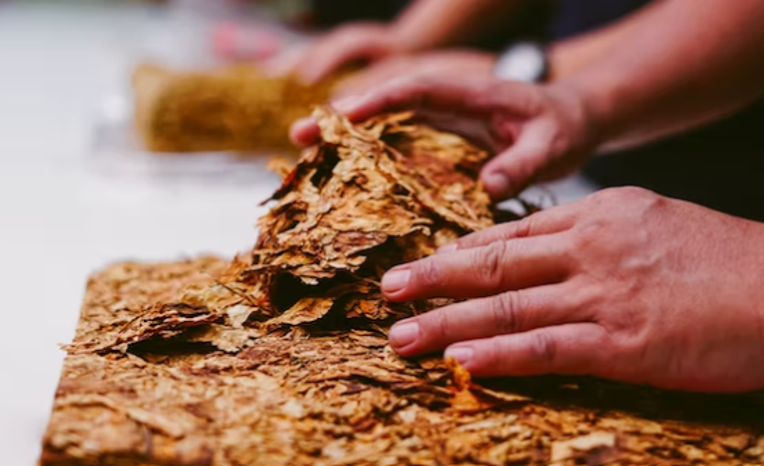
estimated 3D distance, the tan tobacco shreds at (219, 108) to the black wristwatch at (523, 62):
230 millimeters
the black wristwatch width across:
39 millimeters
